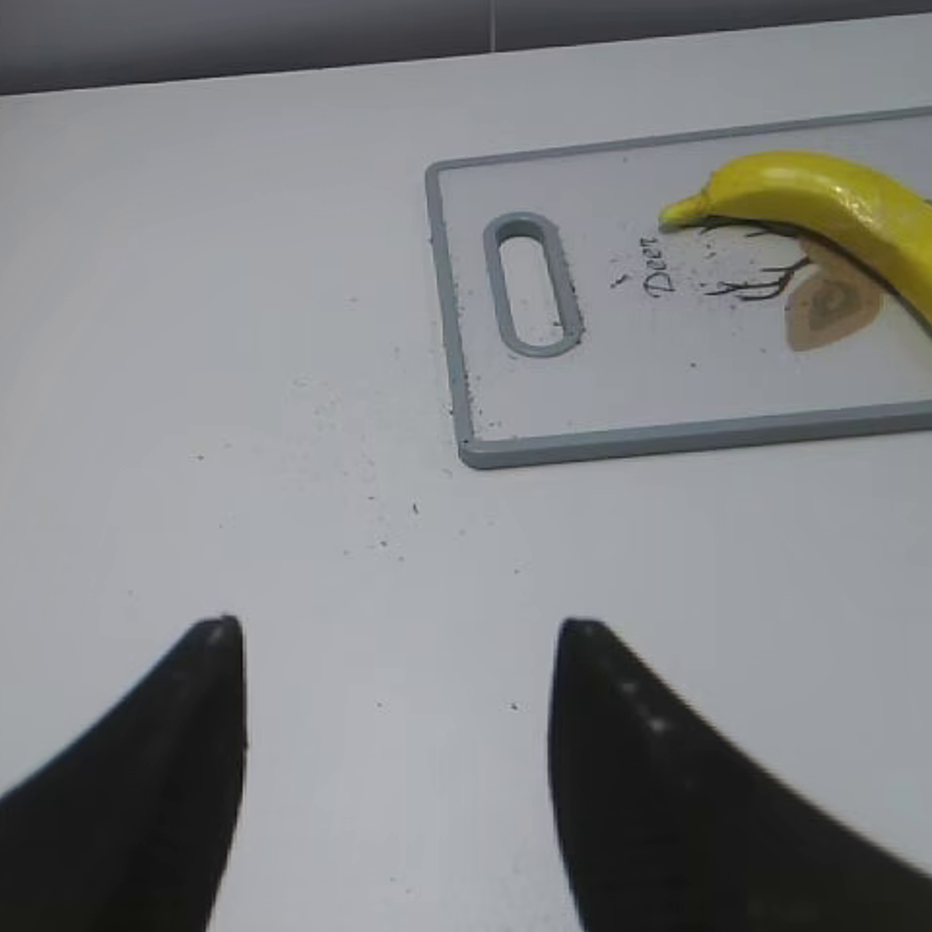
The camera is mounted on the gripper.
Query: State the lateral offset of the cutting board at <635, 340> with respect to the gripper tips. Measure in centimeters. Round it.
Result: About 12 centimeters right.
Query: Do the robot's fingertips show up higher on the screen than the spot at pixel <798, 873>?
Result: Yes.
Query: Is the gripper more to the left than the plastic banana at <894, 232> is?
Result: yes
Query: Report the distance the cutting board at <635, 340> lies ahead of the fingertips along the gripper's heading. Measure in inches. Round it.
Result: 13 inches along the approach axis.
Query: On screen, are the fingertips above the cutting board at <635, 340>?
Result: No.
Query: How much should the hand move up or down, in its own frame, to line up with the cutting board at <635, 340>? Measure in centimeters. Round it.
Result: The gripper should go 4 centimeters down.
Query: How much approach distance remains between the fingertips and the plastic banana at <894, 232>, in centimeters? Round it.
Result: 35 centimeters along the approach axis.
